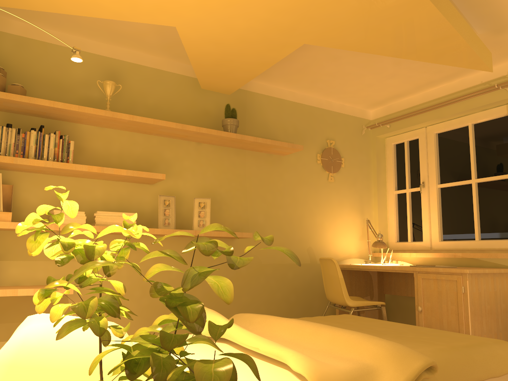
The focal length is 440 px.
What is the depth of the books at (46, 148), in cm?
293.7
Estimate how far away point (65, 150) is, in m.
2.994
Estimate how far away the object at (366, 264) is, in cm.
418.7
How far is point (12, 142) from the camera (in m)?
2.836
